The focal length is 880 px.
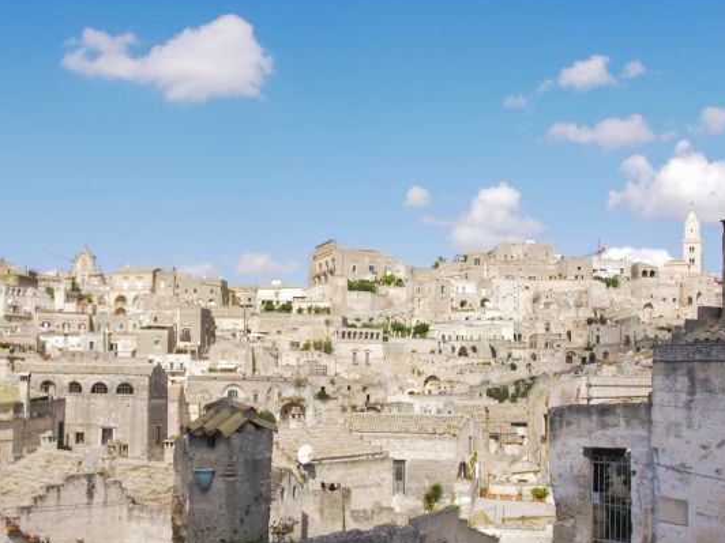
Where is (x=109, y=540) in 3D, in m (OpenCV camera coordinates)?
(-5.50, 5.87, 18.70)

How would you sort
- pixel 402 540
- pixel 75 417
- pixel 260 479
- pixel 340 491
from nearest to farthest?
pixel 260 479 → pixel 402 540 → pixel 340 491 → pixel 75 417

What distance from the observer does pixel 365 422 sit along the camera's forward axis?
40.7 m

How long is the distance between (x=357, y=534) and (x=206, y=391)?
2238 inches

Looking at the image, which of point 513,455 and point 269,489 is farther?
point 513,455

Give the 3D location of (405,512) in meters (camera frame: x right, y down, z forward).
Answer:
(1.45, 8.17, 29.36)

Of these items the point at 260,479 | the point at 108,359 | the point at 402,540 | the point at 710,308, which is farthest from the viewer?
the point at 108,359

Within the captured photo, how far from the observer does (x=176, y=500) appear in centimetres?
947

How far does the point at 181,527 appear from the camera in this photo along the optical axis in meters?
9.31

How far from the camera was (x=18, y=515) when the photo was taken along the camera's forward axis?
56.7ft

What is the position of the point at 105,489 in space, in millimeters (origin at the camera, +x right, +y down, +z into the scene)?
(-5585, 4742, 18740)

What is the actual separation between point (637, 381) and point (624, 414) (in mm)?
7891

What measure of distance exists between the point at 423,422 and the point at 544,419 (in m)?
15.1

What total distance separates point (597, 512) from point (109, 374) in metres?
34.3

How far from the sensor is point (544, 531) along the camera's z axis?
1034 inches

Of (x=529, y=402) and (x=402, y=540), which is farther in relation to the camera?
(x=529, y=402)

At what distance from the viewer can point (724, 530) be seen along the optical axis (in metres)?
12.9

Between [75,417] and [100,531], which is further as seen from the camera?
[75,417]

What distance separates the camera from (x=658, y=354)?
14.0m

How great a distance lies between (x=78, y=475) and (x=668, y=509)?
1179cm

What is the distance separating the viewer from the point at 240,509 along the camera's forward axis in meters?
8.95

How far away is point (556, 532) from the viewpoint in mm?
14983

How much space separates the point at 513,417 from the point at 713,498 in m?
52.7
